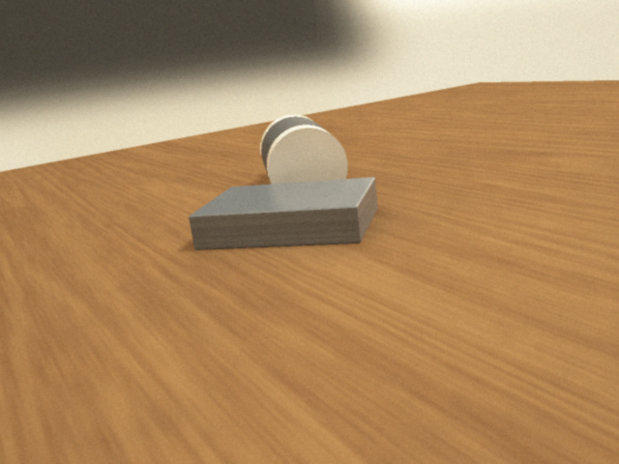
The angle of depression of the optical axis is 16°.
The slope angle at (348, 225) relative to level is 90°.
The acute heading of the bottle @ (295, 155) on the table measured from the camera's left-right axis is 83°.
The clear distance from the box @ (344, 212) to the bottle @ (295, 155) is 6mm.
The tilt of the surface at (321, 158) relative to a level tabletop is 90°.
